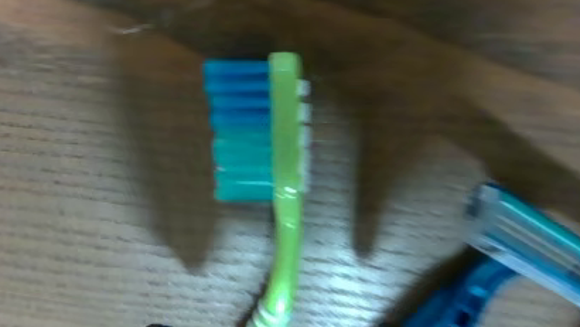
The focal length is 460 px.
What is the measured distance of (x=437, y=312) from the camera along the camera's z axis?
10.8 centimetres

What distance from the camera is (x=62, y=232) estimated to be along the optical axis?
106 mm

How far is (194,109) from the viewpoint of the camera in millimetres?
94

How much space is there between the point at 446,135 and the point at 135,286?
0.266ft

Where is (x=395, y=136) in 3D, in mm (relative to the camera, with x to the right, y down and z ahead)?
(21, -5, 96)

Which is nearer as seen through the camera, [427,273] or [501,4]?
[501,4]

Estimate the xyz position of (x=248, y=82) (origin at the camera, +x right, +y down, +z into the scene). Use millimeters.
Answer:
(-8, -15, 87)

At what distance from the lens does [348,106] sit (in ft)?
0.306

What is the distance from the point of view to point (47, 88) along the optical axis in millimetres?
93

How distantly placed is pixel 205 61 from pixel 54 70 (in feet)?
0.103

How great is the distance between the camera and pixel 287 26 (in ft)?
0.287

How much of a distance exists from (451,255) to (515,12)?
0.052 m

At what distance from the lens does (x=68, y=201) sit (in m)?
0.103

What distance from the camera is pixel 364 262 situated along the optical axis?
0.353 feet

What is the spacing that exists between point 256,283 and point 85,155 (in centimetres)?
5.0

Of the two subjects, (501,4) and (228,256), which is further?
(228,256)

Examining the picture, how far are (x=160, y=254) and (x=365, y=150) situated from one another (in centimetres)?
5.4

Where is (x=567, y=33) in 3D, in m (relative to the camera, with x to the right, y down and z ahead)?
(0.051, -0.024, 0.087)

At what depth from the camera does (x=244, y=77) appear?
3.43 inches

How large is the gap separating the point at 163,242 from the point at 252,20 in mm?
54
